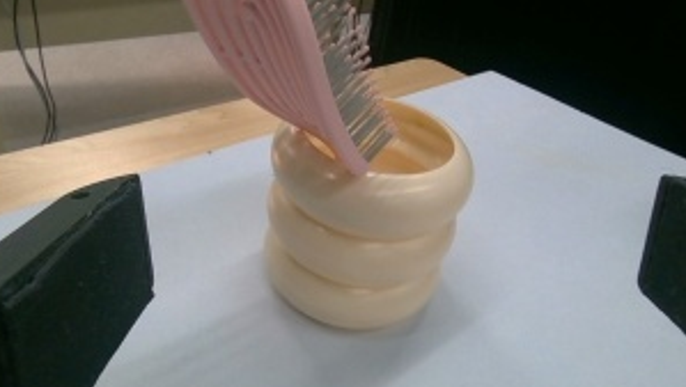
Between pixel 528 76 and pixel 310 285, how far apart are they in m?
1.183

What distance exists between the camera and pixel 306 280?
257mm

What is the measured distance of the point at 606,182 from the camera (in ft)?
1.443

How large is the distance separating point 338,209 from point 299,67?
0.080m

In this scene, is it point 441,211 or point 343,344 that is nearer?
point 441,211

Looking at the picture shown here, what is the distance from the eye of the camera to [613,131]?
52.5 centimetres

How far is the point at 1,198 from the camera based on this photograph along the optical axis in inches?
13.59

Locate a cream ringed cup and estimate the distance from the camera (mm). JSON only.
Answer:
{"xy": [361, 230], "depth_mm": 225}

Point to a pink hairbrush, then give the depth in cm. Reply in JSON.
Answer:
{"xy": [285, 26], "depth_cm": 14.9}

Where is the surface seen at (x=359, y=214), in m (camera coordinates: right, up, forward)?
(0.007, -0.009, 0.221)

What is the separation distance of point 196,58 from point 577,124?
1.969 m

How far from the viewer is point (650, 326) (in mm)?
308

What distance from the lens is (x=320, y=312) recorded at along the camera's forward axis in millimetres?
262

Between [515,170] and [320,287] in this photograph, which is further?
[515,170]

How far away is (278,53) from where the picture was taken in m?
0.163

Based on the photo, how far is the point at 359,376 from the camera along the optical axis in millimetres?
252

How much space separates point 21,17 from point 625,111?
58.22 inches

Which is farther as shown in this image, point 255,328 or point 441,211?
point 255,328

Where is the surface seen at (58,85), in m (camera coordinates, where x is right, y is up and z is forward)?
(-1.069, 0.406, 1.851)
